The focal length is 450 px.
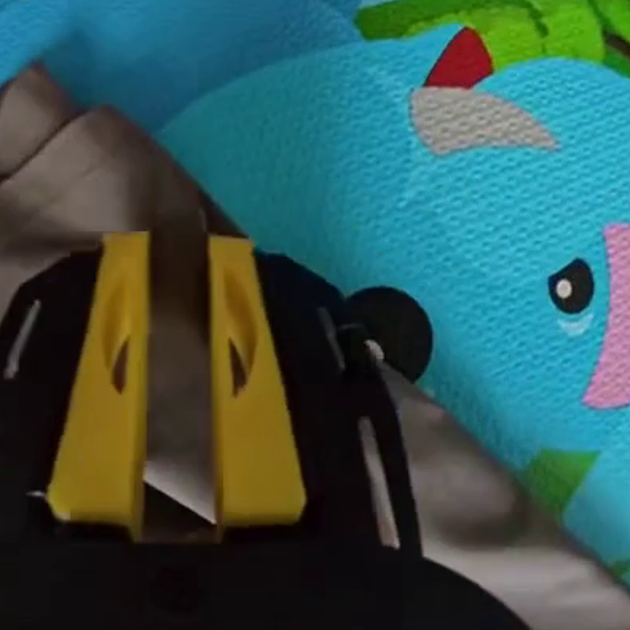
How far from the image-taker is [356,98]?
0.739 feet

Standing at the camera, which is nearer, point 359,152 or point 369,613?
point 369,613

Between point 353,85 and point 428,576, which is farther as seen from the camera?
point 353,85

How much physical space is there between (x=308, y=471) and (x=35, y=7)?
12.50 inches

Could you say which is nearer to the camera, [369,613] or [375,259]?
[369,613]

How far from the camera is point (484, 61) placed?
0.23 meters

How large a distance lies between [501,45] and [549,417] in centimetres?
20.2

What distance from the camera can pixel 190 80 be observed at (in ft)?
0.72

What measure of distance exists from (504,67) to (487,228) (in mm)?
95

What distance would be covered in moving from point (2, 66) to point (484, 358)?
1.092 feet

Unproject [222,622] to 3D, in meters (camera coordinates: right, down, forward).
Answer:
(-0.008, 0.037, 0.047)

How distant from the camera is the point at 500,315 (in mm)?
228

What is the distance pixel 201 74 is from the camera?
0.719 feet

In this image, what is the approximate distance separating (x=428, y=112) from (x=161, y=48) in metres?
0.15

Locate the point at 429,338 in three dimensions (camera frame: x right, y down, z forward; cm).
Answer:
(5.7, 1.2, 22.6)

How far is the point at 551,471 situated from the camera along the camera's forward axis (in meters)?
0.23

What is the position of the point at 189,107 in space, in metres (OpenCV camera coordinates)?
(-0.064, -0.111, 0.219)

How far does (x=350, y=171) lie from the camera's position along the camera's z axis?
0.736ft

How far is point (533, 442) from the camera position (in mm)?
229

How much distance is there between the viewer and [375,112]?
0.23 metres

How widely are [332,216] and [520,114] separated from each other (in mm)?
124
